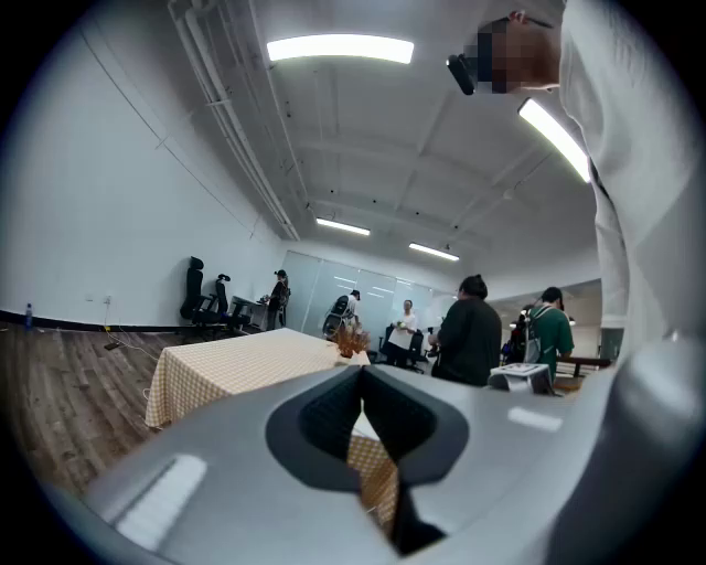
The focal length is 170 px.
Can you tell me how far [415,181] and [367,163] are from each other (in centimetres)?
98.1

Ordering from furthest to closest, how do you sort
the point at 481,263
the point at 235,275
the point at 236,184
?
the point at 481,263 > the point at 235,275 > the point at 236,184

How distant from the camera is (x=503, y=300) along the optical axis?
3386mm

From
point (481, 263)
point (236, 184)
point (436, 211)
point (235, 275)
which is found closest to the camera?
point (236, 184)

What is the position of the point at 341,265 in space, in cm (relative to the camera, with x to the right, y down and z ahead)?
(-41.4, -46.2, 442.3)

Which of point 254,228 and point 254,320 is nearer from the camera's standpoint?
point 254,228

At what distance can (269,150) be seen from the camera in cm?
239.7

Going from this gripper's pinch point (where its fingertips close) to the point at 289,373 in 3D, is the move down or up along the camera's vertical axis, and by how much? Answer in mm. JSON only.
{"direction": "down", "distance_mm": 322}

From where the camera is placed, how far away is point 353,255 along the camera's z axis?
177.30 inches

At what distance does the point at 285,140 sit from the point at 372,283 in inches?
145.18

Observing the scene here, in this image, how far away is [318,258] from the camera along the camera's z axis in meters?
4.42

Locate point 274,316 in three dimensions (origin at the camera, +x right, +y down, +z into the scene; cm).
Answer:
(-173.5, 70.5, 325.1)

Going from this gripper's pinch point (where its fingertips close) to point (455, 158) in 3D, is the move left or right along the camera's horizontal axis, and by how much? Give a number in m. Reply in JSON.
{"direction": "right", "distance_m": 1.638}

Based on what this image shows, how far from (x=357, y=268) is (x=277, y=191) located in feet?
8.95

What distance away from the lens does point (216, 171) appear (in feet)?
5.76

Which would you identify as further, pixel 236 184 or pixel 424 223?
pixel 424 223

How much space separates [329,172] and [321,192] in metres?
0.64

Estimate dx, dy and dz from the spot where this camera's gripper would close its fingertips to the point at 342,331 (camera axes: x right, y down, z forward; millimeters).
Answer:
(-83, 202, 735)

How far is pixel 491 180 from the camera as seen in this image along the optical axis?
225.8 centimetres

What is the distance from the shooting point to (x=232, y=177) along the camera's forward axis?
6.876 feet

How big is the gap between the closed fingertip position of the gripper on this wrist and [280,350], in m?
0.93

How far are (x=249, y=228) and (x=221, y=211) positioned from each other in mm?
856

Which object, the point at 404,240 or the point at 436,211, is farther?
the point at 404,240

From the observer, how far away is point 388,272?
447.6 cm

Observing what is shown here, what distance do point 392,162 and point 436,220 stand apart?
6.038 ft

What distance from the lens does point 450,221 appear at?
11.841 feet

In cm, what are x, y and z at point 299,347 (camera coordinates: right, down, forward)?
(-38.5, 43.4, 104.6)
